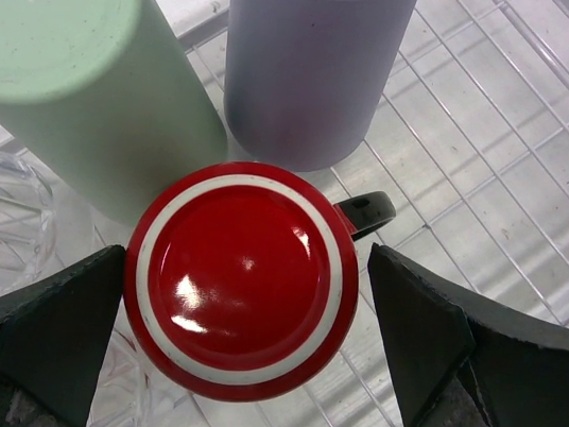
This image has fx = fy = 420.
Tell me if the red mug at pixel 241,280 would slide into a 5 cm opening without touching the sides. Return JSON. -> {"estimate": false}
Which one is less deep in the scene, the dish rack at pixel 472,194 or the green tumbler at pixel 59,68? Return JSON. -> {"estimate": "green tumbler"}
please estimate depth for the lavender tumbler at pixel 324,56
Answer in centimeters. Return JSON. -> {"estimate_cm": 13.9}
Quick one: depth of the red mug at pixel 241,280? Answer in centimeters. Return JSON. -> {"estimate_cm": 13.7}
